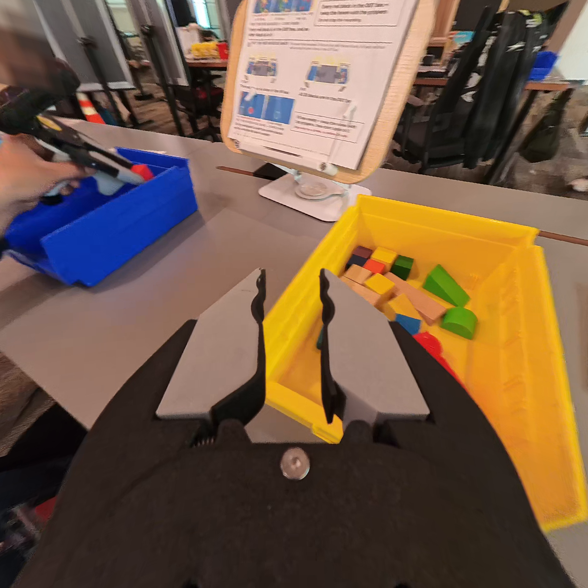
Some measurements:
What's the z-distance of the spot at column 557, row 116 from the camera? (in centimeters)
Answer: 151.3 cm
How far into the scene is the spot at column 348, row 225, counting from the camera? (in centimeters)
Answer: 34.3 cm
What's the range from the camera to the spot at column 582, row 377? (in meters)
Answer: 0.271 m
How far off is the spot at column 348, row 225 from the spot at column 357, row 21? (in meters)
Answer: 0.277 m
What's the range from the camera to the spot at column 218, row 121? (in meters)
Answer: 3.661 m
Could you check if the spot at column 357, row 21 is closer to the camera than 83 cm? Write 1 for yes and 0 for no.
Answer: 1
